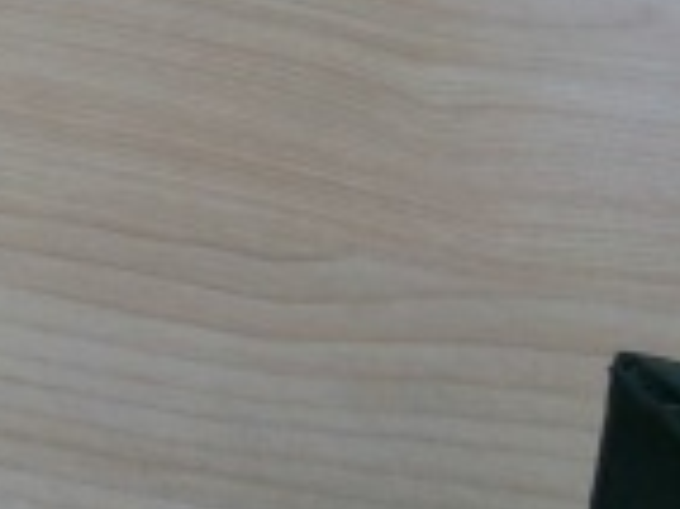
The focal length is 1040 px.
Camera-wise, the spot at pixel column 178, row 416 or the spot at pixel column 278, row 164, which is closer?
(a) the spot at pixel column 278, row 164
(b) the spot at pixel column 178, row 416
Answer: (b) the spot at pixel column 178, row 416
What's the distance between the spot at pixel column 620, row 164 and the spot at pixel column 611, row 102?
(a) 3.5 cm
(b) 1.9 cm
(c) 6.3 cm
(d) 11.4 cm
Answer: (b) 1.9 cm
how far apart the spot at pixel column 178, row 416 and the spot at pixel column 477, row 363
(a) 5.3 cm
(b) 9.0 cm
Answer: (a) 5.3 cm
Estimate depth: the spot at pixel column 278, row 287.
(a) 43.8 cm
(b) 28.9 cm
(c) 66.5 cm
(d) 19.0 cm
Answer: (d) 19.0 cm
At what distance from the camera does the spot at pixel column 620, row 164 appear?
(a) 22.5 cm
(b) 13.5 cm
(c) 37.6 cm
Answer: (a) 22.5 cm
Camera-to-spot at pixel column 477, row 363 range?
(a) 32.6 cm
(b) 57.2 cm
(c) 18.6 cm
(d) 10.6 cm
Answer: (c) 18.6 cm
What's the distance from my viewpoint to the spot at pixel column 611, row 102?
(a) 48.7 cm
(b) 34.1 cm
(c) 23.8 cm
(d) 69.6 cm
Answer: (c) 23.8 cm
